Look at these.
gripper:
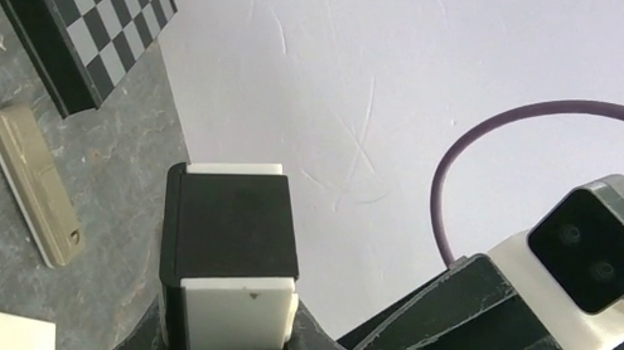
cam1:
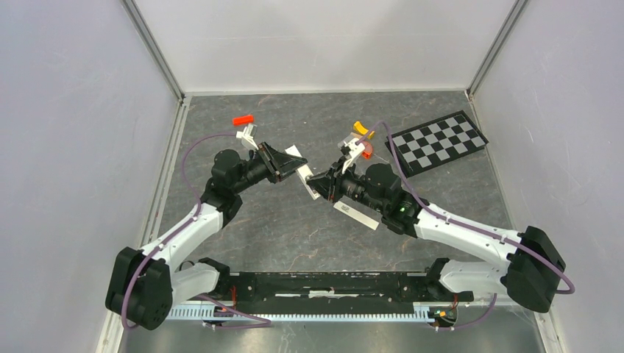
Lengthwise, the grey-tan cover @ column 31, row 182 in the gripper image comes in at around 5.2 inches.
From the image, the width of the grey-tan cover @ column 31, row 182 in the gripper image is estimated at 1.6 inches.
